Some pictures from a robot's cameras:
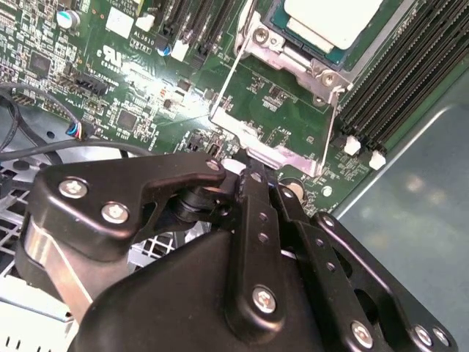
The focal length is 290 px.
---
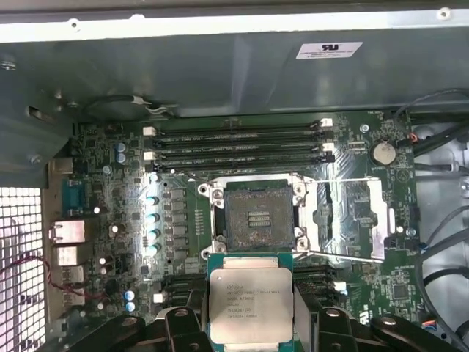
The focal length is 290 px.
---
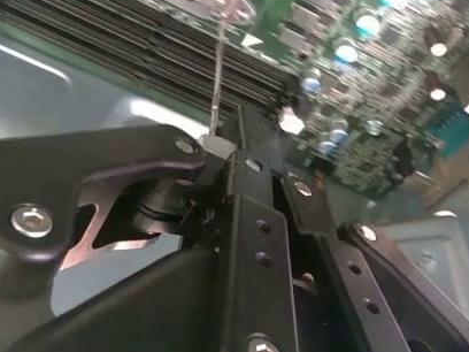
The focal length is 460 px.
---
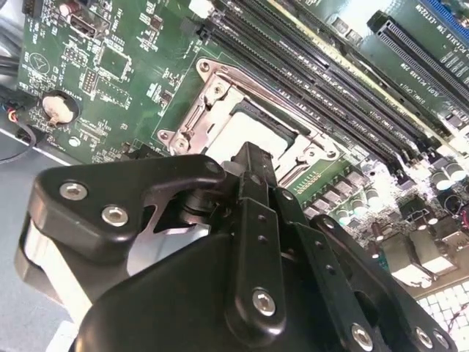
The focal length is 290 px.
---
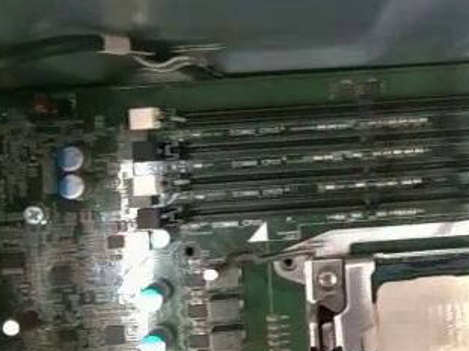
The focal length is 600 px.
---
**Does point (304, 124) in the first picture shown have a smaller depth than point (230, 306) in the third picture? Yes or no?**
No.

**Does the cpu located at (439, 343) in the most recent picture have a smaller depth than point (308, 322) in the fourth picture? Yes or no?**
No.

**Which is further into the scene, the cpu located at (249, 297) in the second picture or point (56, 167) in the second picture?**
Point (56, 167) in the second picture.

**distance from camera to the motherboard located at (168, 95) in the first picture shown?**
About 18.2 centimetres.

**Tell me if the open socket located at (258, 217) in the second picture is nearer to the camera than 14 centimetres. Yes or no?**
No.

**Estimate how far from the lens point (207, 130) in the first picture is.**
About 19.3 centimetres.

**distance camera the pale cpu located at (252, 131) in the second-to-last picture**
About 17.5 centimetres.

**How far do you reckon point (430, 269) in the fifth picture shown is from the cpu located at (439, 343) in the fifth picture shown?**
About 2.4 centimetres.

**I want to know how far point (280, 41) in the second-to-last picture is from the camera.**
About 14.6 centimetres.

